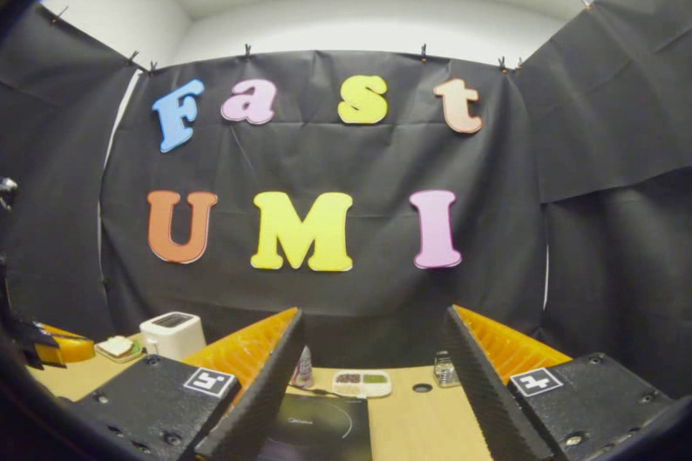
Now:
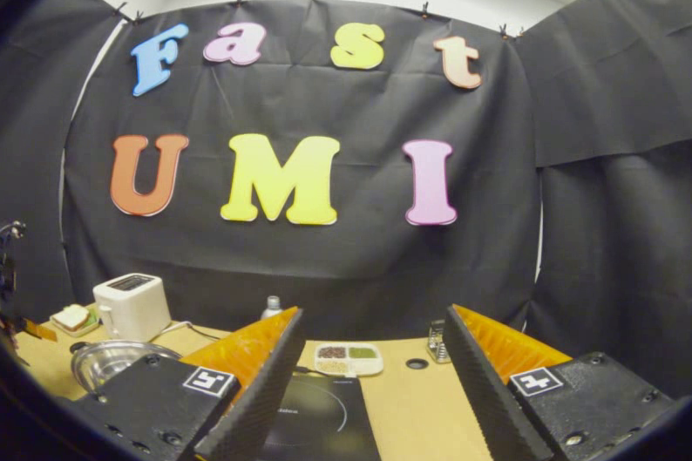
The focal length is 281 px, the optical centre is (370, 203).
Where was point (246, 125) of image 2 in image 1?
[267, 183]
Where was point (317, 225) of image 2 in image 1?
[336, 271]
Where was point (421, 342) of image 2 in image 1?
[427, 370]
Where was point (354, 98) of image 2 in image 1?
[363, 152]
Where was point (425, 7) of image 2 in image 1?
[424, 49]
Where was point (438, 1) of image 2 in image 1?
[437, 38]
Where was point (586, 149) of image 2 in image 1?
[585, 184]
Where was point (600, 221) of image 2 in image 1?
[597, 254]
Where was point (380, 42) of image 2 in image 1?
[383, 94]
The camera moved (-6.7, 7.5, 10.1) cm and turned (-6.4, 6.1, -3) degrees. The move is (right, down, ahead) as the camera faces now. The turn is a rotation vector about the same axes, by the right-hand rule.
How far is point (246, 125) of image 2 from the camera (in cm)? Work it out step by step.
Match in image 1: (267, 183)
Lens distortion: too large to triangulate
Estimated depth ≈ 82.5 cm
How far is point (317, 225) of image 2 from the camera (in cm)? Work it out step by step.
Match in image 1: (336, 271)
Lens distortion: too large to triangulate
Estimated depth ≈ 83.1 cm
